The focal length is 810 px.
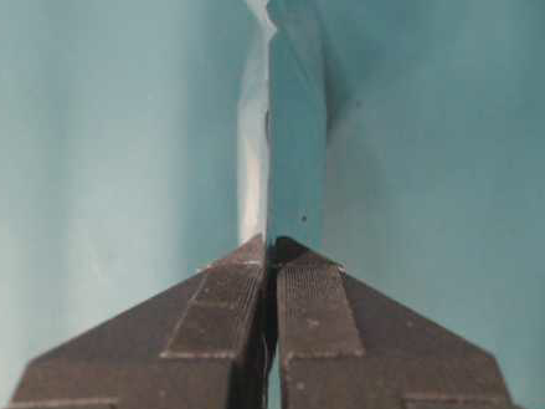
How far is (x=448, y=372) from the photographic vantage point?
8.5 cm

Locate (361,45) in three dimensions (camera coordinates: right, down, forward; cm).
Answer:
(3.2, -5.8, 29.5)

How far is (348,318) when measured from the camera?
10.3 cm

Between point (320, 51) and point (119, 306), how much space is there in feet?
0.449

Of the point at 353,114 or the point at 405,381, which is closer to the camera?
the point at 405,381

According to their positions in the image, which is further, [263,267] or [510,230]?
[510,230]

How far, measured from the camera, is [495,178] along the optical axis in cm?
31.1

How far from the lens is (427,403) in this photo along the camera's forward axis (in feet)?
0.261

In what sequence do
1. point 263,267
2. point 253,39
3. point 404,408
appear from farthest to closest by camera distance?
1. point 253,39
2. point 263,267
3. point 404,408

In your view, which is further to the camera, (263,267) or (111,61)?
(111,61)

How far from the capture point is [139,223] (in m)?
0.326

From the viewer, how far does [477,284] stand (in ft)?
1.078

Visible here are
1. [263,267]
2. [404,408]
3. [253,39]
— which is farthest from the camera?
[253,39]

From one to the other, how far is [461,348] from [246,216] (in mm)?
234

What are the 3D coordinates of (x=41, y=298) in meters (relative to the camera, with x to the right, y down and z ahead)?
(-0.098, 0.040, 0.342)

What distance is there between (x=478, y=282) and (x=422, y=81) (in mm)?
88

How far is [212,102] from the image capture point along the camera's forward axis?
0.306 meters

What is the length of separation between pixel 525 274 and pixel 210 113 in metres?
0.142

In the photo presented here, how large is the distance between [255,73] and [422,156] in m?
0.071

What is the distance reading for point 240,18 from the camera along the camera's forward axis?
0.962 ft

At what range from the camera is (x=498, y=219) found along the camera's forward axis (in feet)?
1.042

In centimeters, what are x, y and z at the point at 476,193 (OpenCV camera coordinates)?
(7.9, -0.4, 31.4)

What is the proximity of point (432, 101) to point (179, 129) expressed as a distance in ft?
0.316
